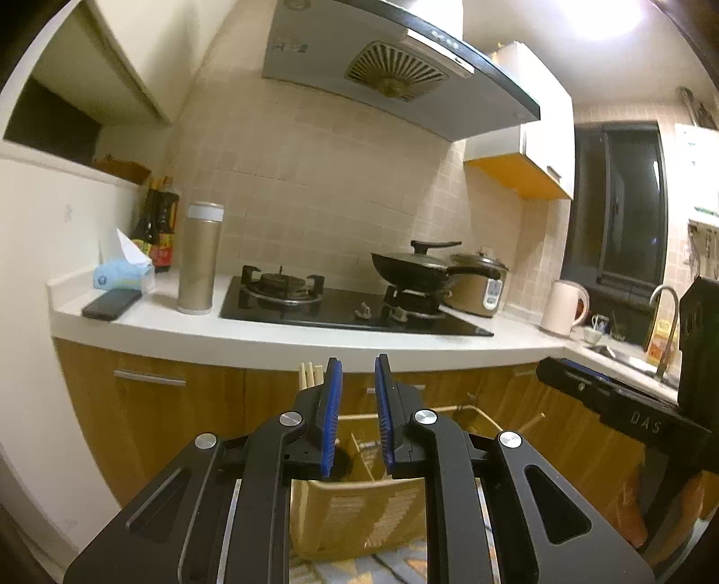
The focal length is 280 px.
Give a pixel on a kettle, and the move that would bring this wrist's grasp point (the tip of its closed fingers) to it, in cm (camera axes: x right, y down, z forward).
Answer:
(564, 308), offset (87.2, 0.8, 80.9)

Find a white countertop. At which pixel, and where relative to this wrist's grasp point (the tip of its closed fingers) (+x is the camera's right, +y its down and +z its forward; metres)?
(315, 346), offset (-0.072, 0.044, 0.315)

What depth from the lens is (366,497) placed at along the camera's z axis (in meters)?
0.150

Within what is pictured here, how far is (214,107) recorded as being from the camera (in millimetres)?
716

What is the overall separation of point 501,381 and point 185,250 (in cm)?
84.9

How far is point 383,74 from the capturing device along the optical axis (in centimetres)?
70.3

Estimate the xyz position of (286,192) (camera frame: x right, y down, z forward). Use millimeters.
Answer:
(-261, -376, 909)

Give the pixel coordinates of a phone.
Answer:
(113,303)

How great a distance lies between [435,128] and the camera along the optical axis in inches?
40.00

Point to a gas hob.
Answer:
(342, 310)

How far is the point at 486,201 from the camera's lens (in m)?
1.256

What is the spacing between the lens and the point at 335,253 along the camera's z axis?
1.034 m

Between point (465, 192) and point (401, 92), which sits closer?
point (401, 92)

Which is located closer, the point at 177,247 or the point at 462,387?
the point at 462,387

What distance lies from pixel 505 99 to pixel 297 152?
75.5cm

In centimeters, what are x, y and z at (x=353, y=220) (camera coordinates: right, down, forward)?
(-2.2, -29.8, 103.1)

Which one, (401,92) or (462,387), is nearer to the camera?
(462,387)

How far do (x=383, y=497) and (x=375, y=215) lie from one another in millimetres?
1016

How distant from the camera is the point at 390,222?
1.089m

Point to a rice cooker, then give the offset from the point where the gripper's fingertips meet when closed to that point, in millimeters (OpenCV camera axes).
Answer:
[481,288], offset (485, -75, 895)

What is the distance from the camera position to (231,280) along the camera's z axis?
30.48 inches

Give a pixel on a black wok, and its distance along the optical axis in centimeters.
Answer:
(414,267), 76.5 centimeters

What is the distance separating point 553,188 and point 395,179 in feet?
2.654
